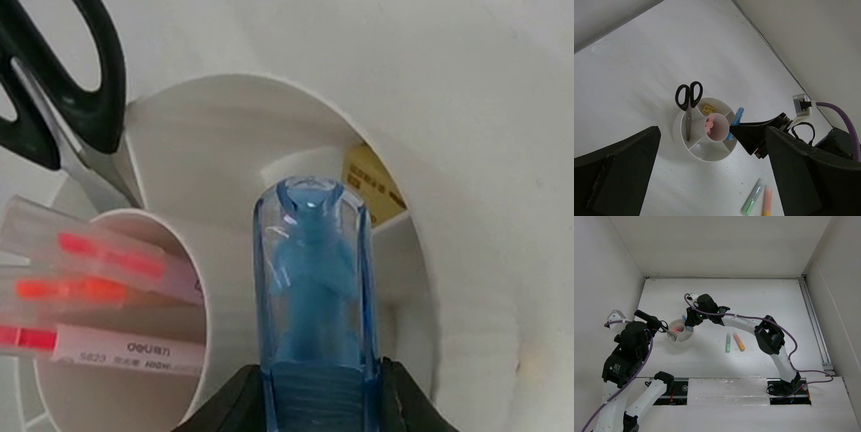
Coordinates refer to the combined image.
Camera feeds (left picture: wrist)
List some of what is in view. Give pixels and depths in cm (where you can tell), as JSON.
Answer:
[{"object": "blue marker", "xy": [318, 338], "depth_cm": 12.4}, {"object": "eraser", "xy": [376, 195]}, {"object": "tub", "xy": [472, 321], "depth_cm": 16.0}]

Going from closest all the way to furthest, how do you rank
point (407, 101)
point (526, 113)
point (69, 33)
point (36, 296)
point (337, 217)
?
point (337, 217) < point (36, 296) < point (526, 113) < point (407, 101) < point (69, 33)

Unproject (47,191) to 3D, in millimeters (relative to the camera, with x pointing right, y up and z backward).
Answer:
(-130, 13, -379)

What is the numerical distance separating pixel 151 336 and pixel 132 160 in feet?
0.175

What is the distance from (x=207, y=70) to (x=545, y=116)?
0.162 metres

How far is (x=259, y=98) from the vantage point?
0.198 m

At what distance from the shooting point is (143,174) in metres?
0.202

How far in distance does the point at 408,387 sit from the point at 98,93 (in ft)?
0.412

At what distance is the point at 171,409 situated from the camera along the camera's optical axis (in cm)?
18.3

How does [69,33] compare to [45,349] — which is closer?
[45,349]

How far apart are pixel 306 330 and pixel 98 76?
282 mm

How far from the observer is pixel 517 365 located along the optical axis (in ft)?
0.707

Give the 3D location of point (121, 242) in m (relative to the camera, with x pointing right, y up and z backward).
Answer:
(-0.041, -0.007, -0.170)

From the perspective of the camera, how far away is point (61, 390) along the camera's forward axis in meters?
0.175

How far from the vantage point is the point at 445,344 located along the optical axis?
0.470 ft

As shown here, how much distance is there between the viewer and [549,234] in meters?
0.222

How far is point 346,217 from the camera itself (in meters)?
0.119
